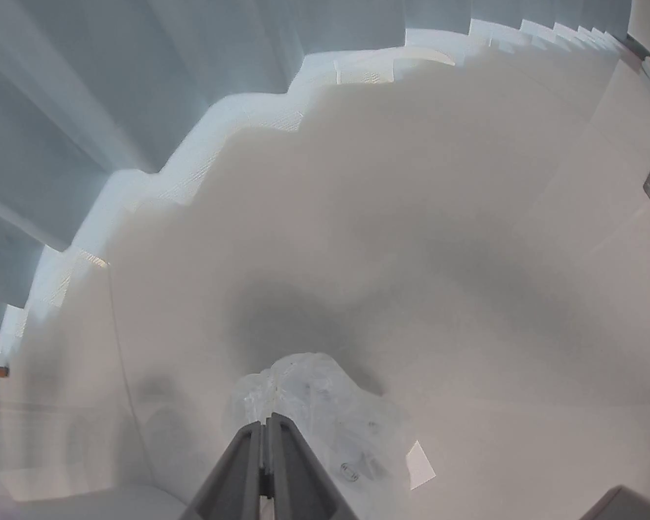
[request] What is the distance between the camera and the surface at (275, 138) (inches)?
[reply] 13.2 in
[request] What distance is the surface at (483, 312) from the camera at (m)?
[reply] 0.205 m
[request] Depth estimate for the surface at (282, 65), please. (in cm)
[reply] 29.7 cm
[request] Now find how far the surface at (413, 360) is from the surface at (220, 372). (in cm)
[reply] 17.5 cm
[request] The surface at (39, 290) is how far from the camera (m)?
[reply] 0.281 m
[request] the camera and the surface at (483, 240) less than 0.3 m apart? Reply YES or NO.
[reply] YES
